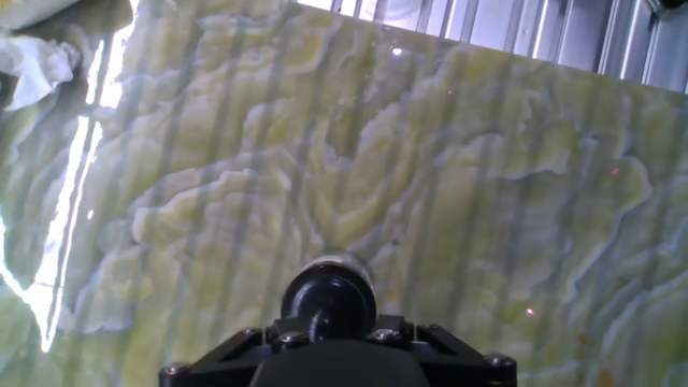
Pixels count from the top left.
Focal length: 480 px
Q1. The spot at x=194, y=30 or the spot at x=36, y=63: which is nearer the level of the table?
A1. spot at x=194, y=30

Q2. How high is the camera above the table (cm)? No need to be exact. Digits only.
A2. 43

